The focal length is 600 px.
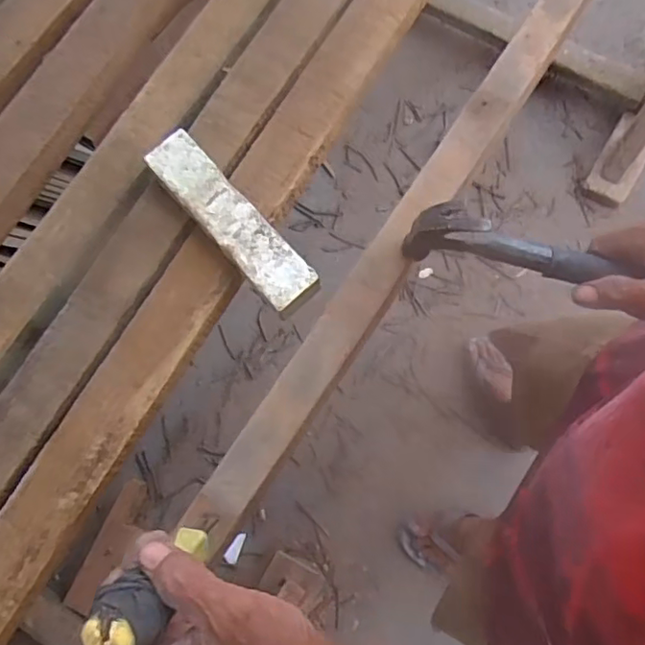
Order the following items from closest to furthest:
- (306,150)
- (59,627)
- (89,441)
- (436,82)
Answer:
1. (89,441)
2. (306,150)
3. (59,627)
4. (436,82)

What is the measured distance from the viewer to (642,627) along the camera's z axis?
0.324m

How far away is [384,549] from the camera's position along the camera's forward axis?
120.3 cm

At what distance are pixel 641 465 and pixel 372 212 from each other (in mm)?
1177

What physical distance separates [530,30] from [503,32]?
3.650 feet

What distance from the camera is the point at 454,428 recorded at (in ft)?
4.129

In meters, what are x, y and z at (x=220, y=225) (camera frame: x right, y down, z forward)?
(-0.092, -0.088, 0.538)

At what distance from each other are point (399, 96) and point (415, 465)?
0.861m

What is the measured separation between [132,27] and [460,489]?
1.003m

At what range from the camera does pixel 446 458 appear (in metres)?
1.245

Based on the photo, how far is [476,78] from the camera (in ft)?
4.910

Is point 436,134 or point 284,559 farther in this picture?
point 436,134

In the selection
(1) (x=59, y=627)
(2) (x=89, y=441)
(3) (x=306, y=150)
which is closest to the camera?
(2) (x=89, y=441)

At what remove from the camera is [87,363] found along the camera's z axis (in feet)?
1.802

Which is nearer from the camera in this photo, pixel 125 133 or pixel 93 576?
pixel 125 133

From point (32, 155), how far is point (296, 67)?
0.938ft

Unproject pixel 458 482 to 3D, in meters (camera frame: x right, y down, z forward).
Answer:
(0.280, 0.329, 1.232)

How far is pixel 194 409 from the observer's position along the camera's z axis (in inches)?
51.45

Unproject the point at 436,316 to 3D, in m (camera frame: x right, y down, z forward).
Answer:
(0.249, -0.014, 1.308)

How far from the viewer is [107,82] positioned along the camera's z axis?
624 millimetres

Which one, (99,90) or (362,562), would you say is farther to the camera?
(362,562)

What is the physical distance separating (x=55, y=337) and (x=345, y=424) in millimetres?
789

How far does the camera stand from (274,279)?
1.734 feet
